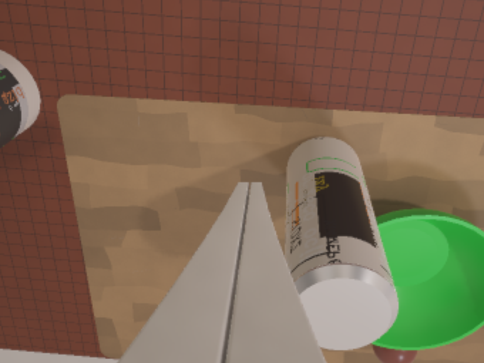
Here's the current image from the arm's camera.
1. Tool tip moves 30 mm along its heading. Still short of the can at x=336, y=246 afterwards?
yes
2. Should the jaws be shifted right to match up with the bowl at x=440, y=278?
yes
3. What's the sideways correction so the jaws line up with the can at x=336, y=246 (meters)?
right 0.035 m
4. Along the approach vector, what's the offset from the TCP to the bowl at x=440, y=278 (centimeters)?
15.6 cm
